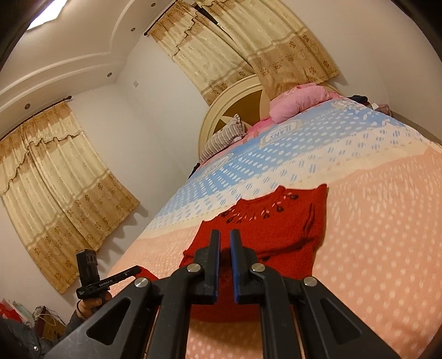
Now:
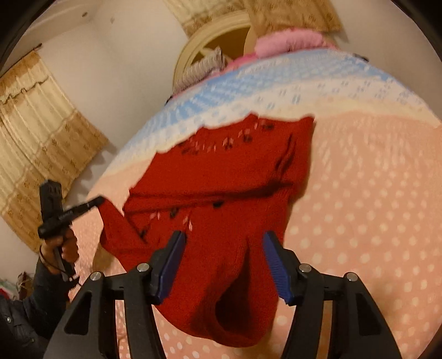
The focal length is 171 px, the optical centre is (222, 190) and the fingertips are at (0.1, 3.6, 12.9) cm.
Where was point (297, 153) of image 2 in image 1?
[316, 216]
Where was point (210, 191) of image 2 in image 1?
[255, 250]
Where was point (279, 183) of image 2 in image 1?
[306, 239]
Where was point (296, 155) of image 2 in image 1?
[316, 217]
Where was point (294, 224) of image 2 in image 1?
[317, 268]
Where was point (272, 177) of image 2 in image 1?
[301, 236]
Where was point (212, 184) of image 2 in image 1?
[256, 245]
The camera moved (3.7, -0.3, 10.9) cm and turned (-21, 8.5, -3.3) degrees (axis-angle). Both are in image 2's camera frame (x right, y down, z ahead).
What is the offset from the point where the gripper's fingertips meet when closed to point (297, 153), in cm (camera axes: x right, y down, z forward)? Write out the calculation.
Match in image 1: (316, 216)
Lens distortion: too large to triangulate
Depth by eye ≈ 20.7 cm
Right of the camera ≈ 9.8 cm
Down from the camera ≈ -4.9 cm
Offset = (right, down, depth) − fingertips = (9.8, -4.9, 20.7) − (0.1, 3.6, 12.9) = (9.7, -8.5, 7.8) cm
Between the fingers? no
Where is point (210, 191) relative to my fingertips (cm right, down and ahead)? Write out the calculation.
Match in image 1: (255, 250)
Lens distortion: too large to triangulate
Depth by eye ≈ 24.2 cm
Right of the camera = (x − centre x) × depth ÷ focal length = (210 − 222) × 24.2 ÷ 171 = -1.7 cm
Down from the camera = (y − centre y) × depth ÷ focal length = (191 − 190) × 24.2 ÷ 171 = 0.1 cm
Offset = (right, down, depth) − fingertips = (-1.7, 0.1, 24.2) − (0.1, 3.6, 12.9) = (-1.8, -3.5, 11.3) cm
Between the fingers? no
